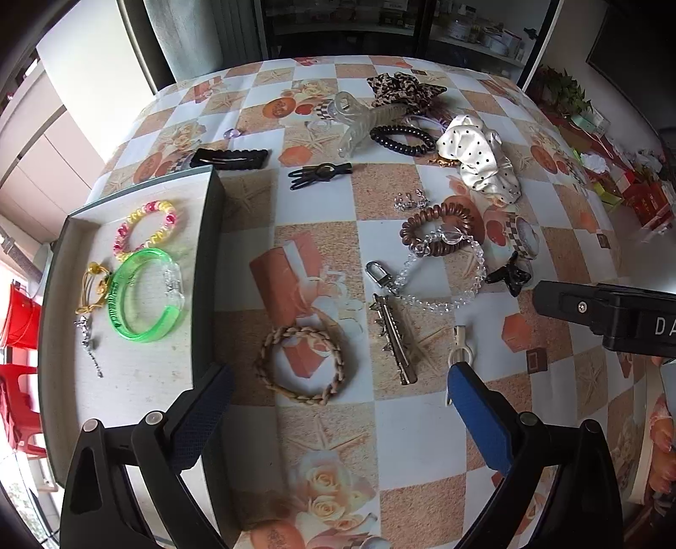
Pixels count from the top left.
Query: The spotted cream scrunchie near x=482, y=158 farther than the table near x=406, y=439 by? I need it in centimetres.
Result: 2.8
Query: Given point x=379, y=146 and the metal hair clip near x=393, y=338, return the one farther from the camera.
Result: point x=379, y=146
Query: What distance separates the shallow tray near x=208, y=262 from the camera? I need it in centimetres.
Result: 16.7
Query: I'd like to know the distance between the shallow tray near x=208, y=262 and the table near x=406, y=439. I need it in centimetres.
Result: 18.1
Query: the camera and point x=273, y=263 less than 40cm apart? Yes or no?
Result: Yes.
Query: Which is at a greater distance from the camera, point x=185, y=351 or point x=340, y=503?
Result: point x=185, y=351
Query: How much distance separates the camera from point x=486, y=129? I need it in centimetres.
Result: 18.7
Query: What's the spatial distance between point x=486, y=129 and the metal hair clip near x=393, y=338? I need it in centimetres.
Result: 21.4
